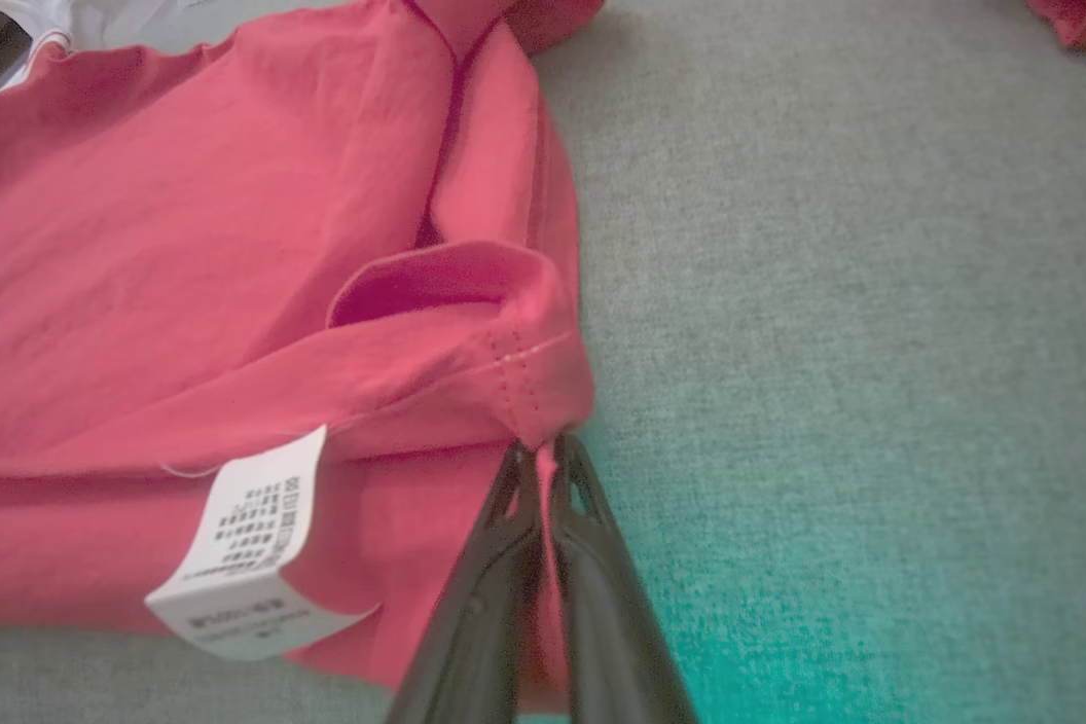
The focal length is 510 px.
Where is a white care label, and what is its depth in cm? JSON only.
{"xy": [225, 603], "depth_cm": 8.5}
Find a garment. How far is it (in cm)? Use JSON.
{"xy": [244, 263], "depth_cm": 15.4}
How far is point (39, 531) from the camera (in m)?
0.12
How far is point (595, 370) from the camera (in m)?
0.12
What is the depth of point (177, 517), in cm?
11.2
